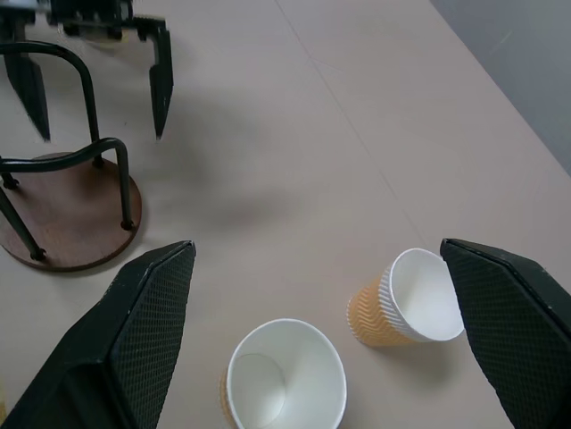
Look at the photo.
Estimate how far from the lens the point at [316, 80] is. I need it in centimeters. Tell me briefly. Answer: Close to 47.5 centimeters.
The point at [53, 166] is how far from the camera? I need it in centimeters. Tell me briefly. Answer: Estimated at 21.1 centimeters.
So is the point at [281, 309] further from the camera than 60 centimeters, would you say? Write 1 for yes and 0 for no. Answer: 0
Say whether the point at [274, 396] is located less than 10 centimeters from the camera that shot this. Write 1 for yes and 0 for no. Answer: 0
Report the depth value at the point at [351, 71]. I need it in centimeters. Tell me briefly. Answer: Roughly 51.4 centimeters.
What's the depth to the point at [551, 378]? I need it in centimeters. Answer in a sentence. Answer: I'd estimate 6.2 centimeters.
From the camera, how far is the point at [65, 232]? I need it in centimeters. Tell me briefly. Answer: Roughly 27.7 centimeters.
